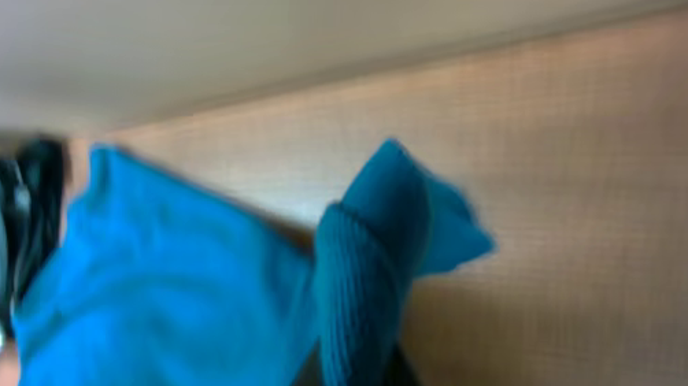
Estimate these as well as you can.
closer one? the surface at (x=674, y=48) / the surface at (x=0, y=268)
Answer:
surface at (x=674, y=48)
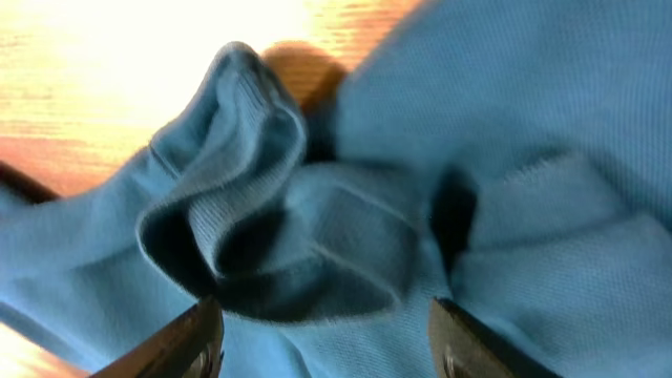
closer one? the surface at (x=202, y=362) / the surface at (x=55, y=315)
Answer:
surface at (x=202, y=362)
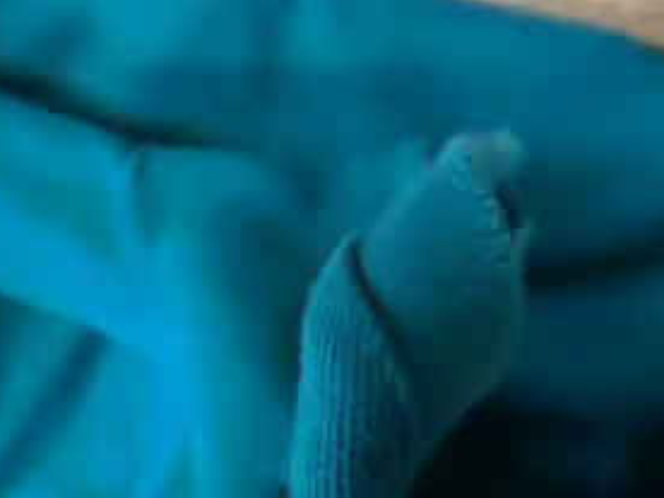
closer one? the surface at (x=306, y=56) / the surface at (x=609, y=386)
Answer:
surface at (x=609, y=386)
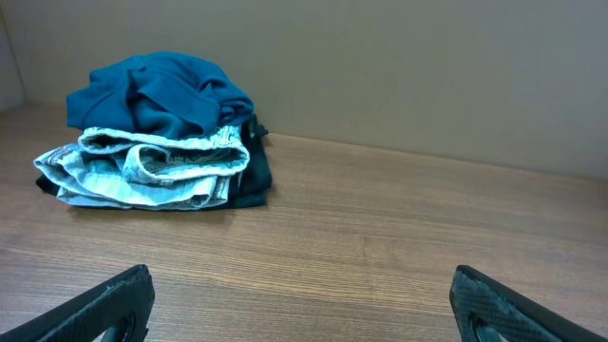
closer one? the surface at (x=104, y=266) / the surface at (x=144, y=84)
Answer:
surface at (x=104, y=266)
